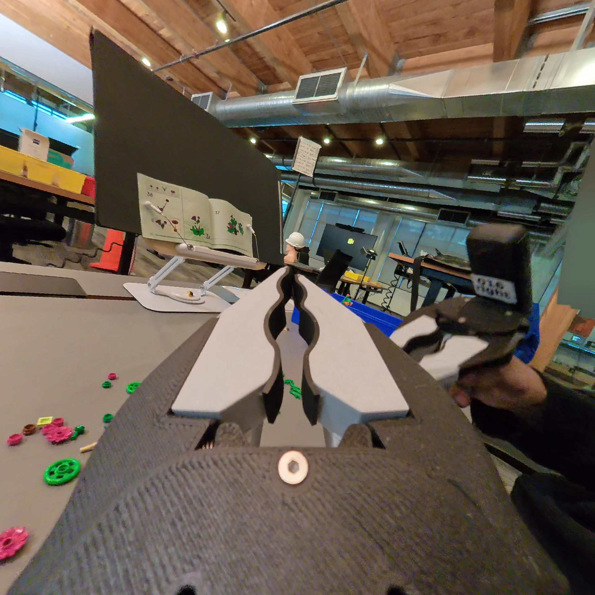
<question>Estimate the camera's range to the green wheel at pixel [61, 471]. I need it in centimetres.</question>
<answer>17.1 cm.</answer>
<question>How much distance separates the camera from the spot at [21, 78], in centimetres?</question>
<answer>Somewhere near 471.0 cm.</answer>
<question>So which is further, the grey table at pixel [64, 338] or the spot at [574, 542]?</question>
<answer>The grey table at pixel [64, 338].</answer>
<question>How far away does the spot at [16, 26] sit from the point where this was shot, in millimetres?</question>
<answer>4260 mm or so.</answer>
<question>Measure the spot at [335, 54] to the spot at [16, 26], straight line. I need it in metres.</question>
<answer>About 5.575 m.</answer>
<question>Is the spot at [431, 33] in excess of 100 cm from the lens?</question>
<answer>yes</answer>
